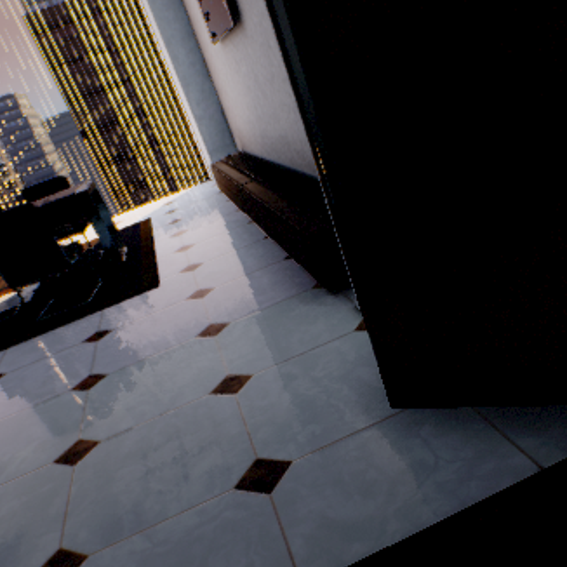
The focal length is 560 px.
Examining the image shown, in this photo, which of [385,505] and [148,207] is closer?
[385,505]

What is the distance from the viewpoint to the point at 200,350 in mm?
3083

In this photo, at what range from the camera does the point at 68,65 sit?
5924cm

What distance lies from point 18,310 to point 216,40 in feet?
10.3

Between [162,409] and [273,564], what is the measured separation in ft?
4.08

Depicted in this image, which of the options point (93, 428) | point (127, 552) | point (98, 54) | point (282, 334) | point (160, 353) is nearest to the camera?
point (127, 552)

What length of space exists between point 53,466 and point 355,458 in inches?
56.7

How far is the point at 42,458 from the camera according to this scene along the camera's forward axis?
2.56 meters

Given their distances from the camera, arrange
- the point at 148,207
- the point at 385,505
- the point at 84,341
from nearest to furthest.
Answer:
the point at 385,505 → the point at 84,341 → the point at 148,207

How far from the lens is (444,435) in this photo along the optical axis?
5.73 ft

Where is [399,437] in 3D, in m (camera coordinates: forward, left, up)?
(1.82, -0.40, -0.53)

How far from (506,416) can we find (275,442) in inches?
33.1

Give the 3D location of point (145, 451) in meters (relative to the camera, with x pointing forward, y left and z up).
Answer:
(2.31, 0.58, -0.72)

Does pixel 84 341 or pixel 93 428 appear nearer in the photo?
pixel 93 428

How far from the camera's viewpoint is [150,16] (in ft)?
25.5

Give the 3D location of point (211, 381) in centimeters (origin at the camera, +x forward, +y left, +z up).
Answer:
(269, 34, -49)

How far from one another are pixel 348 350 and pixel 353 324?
0.25 meters

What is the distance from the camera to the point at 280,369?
256 cm

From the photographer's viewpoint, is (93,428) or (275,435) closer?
(275,435)

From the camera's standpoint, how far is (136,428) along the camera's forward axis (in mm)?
2515

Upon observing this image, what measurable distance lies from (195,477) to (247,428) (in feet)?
0.96

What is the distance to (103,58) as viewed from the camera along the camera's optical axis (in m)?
59.7

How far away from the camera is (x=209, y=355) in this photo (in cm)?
298
